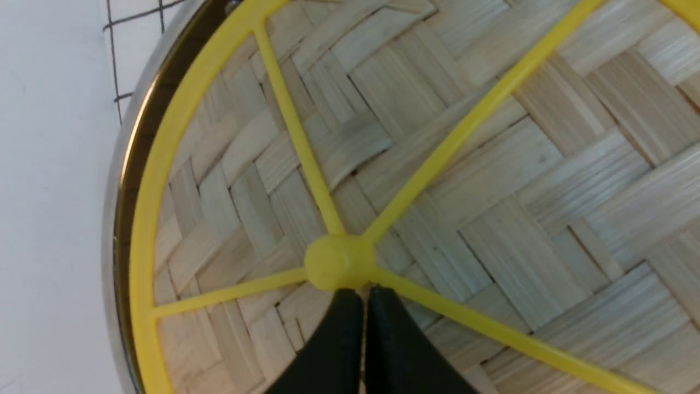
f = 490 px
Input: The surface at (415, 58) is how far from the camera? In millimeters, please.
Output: roughly 124 millimeters
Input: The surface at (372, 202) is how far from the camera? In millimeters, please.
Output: roughly 121 millimeters
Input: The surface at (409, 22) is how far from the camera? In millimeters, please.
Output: roughly 127 millimeters
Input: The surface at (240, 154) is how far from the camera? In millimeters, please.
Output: roughly 143 millimeters
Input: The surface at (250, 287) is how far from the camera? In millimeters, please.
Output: roughly 138 millimeters
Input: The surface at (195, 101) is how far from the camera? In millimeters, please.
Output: roughly 154 millimeters
